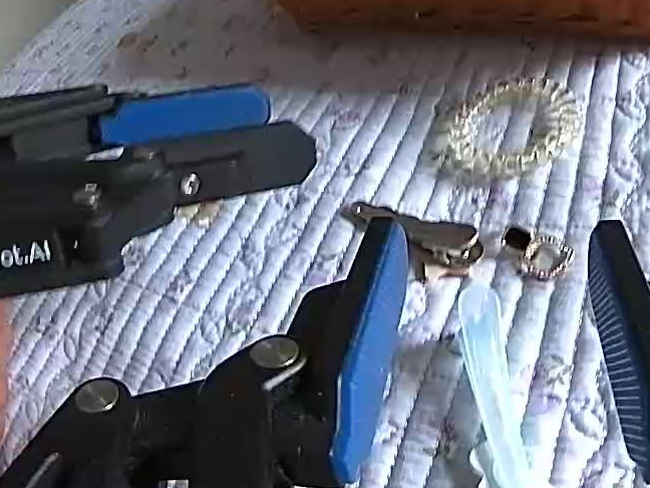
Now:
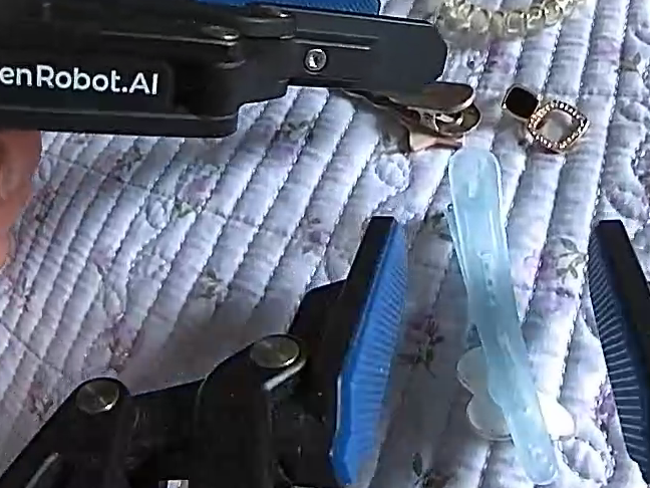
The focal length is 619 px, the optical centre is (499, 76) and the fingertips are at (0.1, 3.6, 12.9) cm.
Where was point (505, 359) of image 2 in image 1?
[506, 450]
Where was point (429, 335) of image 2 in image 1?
[446, 434]
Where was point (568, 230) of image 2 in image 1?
[556, 347]
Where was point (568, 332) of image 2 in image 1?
[556, 429]
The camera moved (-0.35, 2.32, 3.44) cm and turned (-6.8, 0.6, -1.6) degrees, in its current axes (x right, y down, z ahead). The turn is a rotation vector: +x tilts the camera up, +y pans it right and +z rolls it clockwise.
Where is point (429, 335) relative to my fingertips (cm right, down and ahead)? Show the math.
In image 1: (446, 434)
Lens distortion: too large to triangulate
Estimated depth ≈ 13.0 cm
Right of the camera ≈ -1.6 cm
Down from the camera ≈ 5.8 cm
From the fingertips = (right, down, depth) - fingertips = (-1.6, 5.8, 13.0) - (0.1, 3.6, 12.9) = (-1.7, 2.2, 0.1) cm
Is that point where the fingertips would close? no
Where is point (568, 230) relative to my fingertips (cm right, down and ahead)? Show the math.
In image 1: (556, 347)
Lens distortion: too large to triangulate
Estimated depth ≈ 14.9 cm
Right of the camera = (x - centre x) × depth / focal length = (568 - 499) × 14.9 / 619 = 1.7 cm
Down from the camera = (y - centre y) × depth / focal length = (230 - 76) × 14.9 / 619 = 3.7 cm
From the fingertips = (right, down, depth) - fingertips = (1.7, 3.7, 14.9) - (0.1, 3.6, 12.9) = (1.6, 0.1, 2.0) cm
Is that point where the fingertips would close? no
